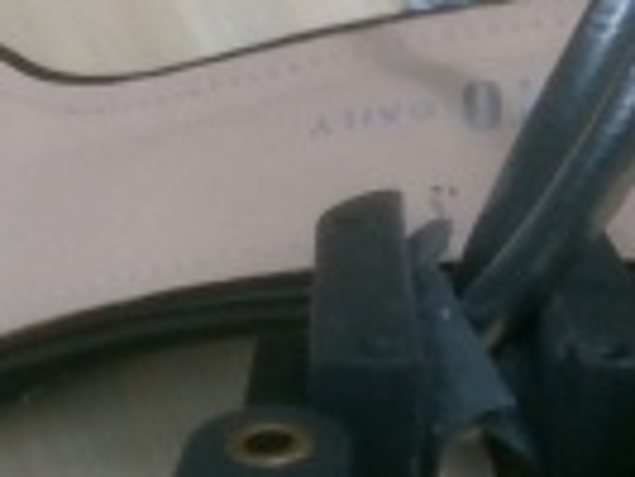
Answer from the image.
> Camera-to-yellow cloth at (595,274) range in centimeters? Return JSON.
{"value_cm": null}
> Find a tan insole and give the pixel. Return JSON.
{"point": [179, 183]}
